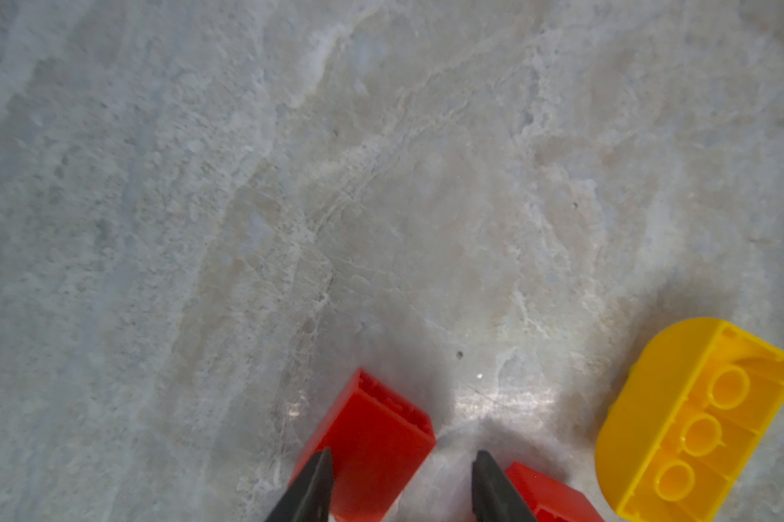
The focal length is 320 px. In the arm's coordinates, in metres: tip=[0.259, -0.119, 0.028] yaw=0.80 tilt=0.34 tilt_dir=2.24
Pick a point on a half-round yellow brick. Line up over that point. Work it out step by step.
Half-round yellow brick: at (689, 438)
Going straight down, the gripper lands at: (398, 459)
Gap right in the image: about 0.093 m
Gap up in the image: about 0.005 m
Image right, in the arm's axes = (cos(yaw), sin(yaw)) = (cos(0.80), sin(0.80)) = (0.697, 0.717)
Image up, in the arm's axes = (-sin(yaw), cos(yaw)) = (-0.717, 0.697)
Move = gap right * image right + gap up * image up = 0.093 * (0.697, 0.717) + 0.005 * (-0.717, 0.697) = (0.061, 0.070) m
Goal = tip + move = (0.259, -0.119) + (0.061, 0.070) = (0.320, -0.049) m
Length of the move = sqrt(0.061^2 + 0.070^2) = 0.093 m
Lined up already (within 0.02 m)? 0.093 >= 0.02, so no
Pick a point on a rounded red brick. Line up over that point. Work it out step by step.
Rounded red brick: at (558, 510)
Going straight down, the gripper lands at: (398, 459)
Gap right in the image: about 0.049 m
Gap up in the image: about -0.013 m
Image right, in the arm's axes = (cos(yaw), sin(yaw)) = (cos(0.80), sin(0.80)) = (0.697, 0.717)
Image up, in the arm's axes = (-sin(yaw), cos(yaw)) = (-0.717, 0.697)
Move = gap right * image right + gap up * image up = 0.049 * (0.697, 0.717) + (-0.013) * (-0.717, 0.697) = (0.043, 0.026) m
Goal = tip + move = (0.259, -0.119) + (0.043, 0.026) = (0.302, -0.093) m
Length of the move = sqrt(0.043^2 + 0.026^2) = 0.050 m
Lined up already (within 0.02 m)? 0.050 >= 0.02, so no
